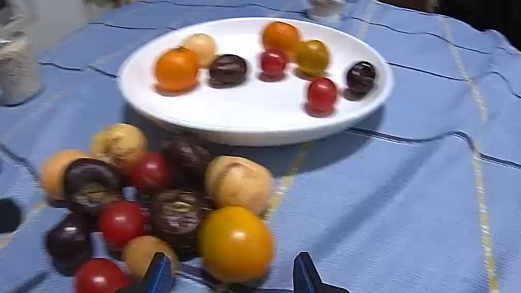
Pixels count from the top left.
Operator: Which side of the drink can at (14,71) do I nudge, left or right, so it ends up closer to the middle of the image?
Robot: Left
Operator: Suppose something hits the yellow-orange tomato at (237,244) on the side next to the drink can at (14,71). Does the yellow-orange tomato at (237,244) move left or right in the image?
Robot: Right
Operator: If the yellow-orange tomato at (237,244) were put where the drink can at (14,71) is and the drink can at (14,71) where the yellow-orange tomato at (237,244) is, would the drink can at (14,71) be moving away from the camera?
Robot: No
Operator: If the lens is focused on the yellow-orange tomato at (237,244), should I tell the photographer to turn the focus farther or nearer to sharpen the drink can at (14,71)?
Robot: Farther
